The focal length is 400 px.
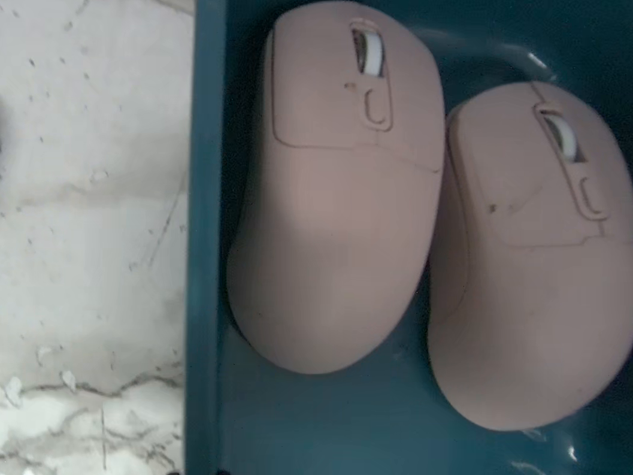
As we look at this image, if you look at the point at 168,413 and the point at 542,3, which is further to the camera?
the point at 542,3

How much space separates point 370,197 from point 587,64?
0.108 meters

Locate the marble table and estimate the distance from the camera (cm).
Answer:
[66,201], 12.2 cm

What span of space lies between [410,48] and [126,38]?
0.094 metres

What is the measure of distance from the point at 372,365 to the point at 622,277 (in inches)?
2.89

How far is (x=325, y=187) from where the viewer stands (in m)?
0.115

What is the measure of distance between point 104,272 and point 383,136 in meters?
0.096

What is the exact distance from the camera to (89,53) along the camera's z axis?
130 mm

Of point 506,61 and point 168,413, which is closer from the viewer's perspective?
point 168,413

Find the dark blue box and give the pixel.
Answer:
(202,184)

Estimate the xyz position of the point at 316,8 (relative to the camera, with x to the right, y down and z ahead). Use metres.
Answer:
(-0.002, -0.063, 0.131)

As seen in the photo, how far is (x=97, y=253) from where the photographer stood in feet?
0.408

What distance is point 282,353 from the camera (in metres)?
0.127

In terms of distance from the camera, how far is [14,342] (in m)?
0.111

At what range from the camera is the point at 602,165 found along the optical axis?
152 millimetres

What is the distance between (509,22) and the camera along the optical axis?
0.173 metres

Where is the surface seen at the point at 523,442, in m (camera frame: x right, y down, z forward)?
(0.076, 0.075, 0.177)

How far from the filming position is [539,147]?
0.148 metres

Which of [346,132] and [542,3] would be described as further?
[542,3]
